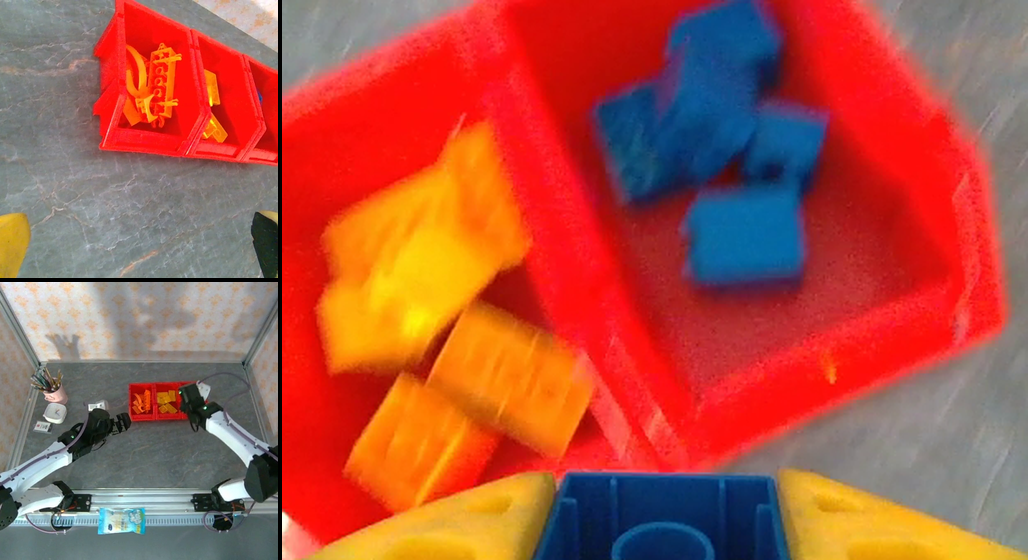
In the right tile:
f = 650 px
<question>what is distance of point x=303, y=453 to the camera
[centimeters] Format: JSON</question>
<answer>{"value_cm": 21.7}</answer>
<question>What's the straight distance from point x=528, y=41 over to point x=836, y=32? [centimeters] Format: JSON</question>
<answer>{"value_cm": 11.4}</answer>
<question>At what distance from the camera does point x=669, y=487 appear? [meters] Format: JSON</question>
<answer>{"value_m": 0.092}</answer>
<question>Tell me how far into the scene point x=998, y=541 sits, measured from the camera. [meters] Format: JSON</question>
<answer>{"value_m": 0.221}</answer>
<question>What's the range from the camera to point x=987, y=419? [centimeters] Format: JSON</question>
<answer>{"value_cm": 23.2}</answer>
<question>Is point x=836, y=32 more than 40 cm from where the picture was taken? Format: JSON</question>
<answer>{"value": false}</answer>
